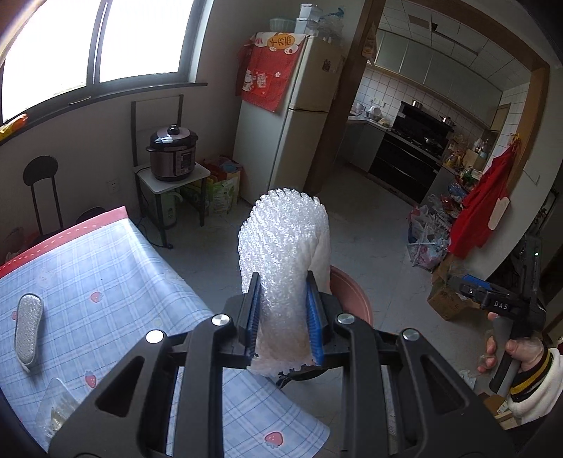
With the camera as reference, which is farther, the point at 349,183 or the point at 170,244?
the point at 349,183

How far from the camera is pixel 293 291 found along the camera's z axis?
0.364 ft

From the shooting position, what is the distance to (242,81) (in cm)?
129.1

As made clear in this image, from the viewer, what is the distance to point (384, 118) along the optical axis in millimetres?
2777

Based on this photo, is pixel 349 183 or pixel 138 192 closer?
pixel 138 192

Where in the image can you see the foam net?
(282, 247)

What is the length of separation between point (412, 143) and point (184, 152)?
272.3 centimetres

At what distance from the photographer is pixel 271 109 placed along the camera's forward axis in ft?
4.077

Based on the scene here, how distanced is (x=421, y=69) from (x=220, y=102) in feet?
8.939

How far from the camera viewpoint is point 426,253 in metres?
1.658

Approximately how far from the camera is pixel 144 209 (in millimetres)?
1319

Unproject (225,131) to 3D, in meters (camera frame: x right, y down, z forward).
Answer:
(-0.461, -0.763, 1.606)

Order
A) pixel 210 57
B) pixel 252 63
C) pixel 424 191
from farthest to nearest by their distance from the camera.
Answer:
pixel 424 191 → pixel 252 63 → pixel 210 57

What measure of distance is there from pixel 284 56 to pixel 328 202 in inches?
56.89

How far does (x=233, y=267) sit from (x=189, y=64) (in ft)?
4.694

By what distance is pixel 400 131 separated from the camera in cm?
267.9

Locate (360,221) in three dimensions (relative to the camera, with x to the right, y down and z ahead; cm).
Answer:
(76.9, -4.4, 204.3)

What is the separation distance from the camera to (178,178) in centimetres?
107.8
